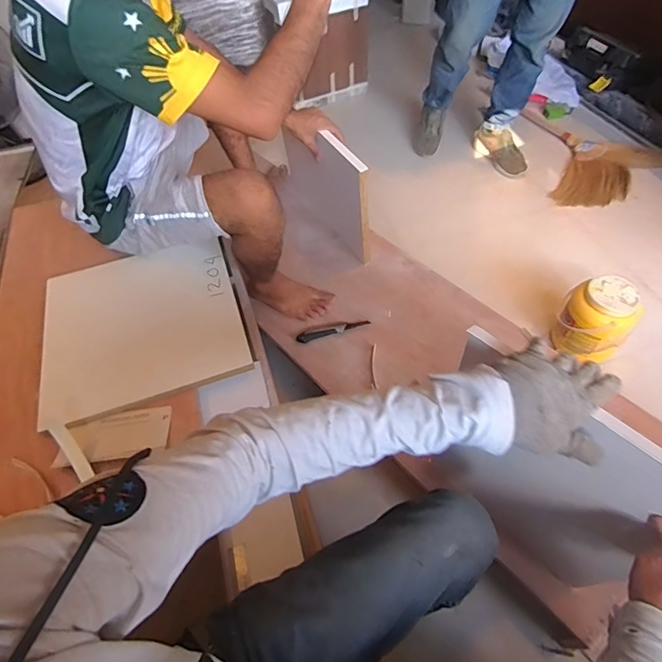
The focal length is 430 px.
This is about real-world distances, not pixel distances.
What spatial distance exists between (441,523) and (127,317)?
0.760 meters

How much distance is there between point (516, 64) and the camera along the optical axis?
144.8 cm

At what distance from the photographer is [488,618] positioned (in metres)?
0.890

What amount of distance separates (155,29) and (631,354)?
4.719 feet

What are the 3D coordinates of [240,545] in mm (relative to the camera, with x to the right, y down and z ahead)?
(-144, 340, 677)

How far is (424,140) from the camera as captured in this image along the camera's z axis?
171.1 cm

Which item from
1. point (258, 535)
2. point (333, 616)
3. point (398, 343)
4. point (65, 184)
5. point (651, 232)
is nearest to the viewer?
point (333, 616)

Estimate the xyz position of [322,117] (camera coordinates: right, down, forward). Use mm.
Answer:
(-23, -553, 1110)

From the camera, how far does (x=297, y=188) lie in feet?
4.677

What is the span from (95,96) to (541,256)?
1272 mm

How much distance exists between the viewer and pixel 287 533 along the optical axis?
2.228ft

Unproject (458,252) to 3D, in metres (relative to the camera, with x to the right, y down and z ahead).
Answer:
(0.431, -0.267, 1.451)

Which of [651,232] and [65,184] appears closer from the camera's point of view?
[65,184]

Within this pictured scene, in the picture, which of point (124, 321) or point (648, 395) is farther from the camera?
point (648, 395)

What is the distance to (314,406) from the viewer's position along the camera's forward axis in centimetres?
39.0

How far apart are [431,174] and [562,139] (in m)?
0.556

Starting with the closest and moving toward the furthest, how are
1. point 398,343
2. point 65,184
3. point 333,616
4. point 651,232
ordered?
point 333,616
point 65,184
point 398,343
point 651,232

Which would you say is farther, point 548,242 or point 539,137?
point 539,137

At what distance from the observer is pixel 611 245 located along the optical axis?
1.426 m

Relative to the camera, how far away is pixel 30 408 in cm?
79.7

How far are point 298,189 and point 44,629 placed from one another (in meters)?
1.368

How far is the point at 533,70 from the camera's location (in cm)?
143.1

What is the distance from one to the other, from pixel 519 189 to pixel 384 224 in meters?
0.533
